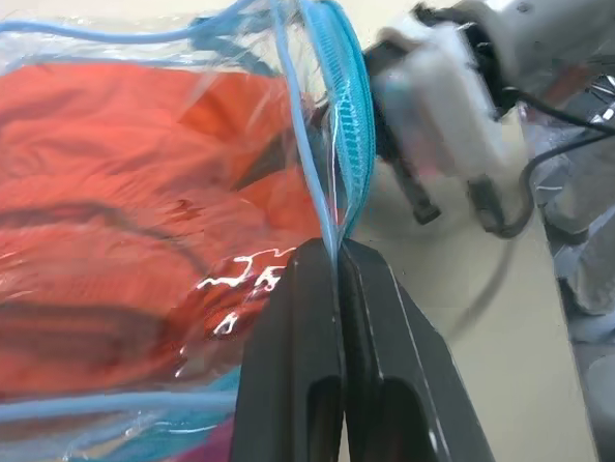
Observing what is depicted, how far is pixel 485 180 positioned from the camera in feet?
0.569

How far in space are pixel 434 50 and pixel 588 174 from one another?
95.6cm

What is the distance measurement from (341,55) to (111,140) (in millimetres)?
141

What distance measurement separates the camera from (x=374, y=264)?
7.8cm

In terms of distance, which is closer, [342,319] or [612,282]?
[342,319]

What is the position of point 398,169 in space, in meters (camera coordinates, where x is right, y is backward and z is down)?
(0.043, -0.194, -0.029)

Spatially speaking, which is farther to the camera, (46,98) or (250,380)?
(46,98)

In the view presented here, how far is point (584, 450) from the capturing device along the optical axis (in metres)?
0.181

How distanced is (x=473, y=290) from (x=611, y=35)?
0.136 metres

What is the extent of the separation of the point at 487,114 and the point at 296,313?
114mm

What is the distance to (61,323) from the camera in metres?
0.158

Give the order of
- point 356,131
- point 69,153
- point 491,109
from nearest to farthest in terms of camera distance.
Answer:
point 356,131, point 491,109, point 69,153

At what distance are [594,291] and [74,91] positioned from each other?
106.1cm

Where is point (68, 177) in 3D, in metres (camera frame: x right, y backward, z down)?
(-0.113, -0.190, -0.025)

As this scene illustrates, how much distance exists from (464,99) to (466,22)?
0.193 feet

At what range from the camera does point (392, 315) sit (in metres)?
0.067

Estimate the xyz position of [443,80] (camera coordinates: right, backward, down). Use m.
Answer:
(0.048, -0.144, -0.054)

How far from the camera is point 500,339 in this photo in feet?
0.682

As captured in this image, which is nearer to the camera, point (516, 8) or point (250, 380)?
point (250, 380)

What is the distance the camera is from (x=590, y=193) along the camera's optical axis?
91.0cm

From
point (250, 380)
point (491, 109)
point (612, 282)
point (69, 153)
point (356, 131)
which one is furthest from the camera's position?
point (612, 282)

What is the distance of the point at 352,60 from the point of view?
4.54 inches

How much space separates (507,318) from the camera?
0.706 feet
